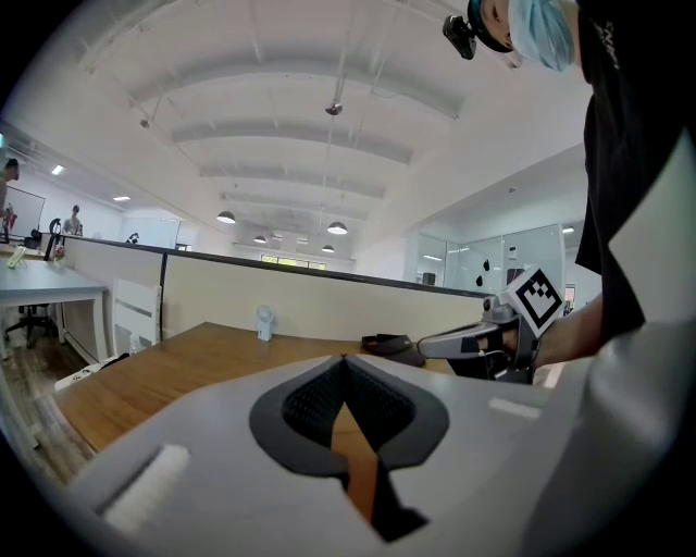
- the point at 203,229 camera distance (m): 3.64
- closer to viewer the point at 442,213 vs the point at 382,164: point at 442,213
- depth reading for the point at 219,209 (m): 4.07
